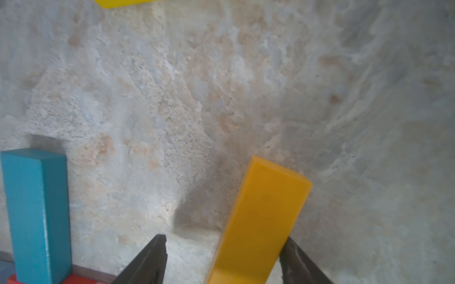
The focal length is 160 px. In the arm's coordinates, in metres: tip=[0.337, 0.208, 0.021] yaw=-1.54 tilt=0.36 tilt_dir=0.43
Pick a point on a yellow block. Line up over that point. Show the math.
Yellow block: pixel (275, 188)
Where the gripper would land: (221, 241)
Gap right in the picture ≈ 0.027 m
Gap up in the picture ≈ 0.036 m
Picture right, in the arm's axes = (cos(yaw), sin(yaw)) = (cos(-1.54), sin(-1.54)) = (0.031, -1.000)
Picture up, in the arm's axes = (-sin(yaw), cos(yaw)) = (1.000, 0.031)
Move = gap right * picture right + gap up * picture up = 0.027 * (0.031, -1.000) + 0.036 * (1.000, 0.031) = (0.037, -0.026) m
Target = tip + move = (0.337, 0.208) + (0.037, -0.026) = (0.374, 0.182) m
Distance to move = sqrt(0.037^2 + (-0.026)^2) = 0.045 m
Lined up before moving (within 0.02 m)? 0.045 >= 0.02, so no
